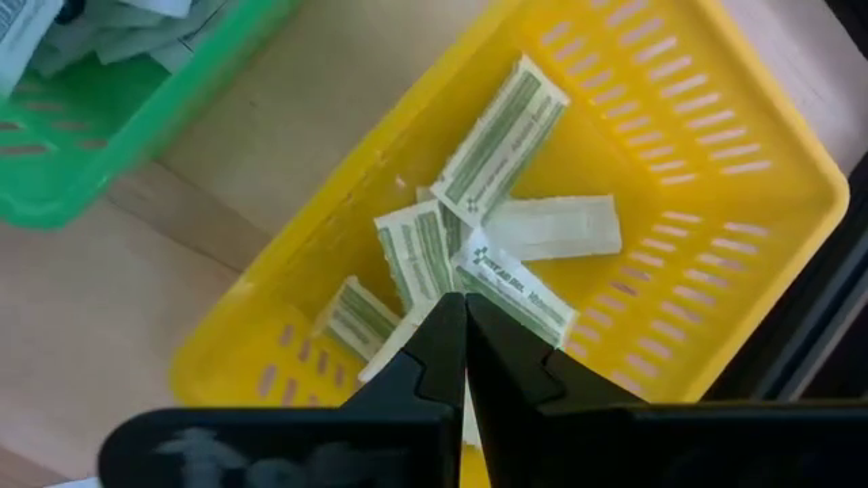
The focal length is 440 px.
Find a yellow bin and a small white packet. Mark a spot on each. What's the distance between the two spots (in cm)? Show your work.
Yellow bin: at (682, 136), depth ≈ 14.5 cm
Small white packet: at (556, 228), depth ≈ 16.3 cm
Offset across the image ≈ 4.7 cm
Depth offset = 16.3 - 14.5 = 1.8 cm
Straight-line distance = sqrt(offset across the image^2 + depth offset^2) = sqrt(4.7^2 + 1.8^2) = 5.0 cm
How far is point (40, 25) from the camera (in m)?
0.10
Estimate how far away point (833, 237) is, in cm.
19.0
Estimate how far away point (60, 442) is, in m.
0.14
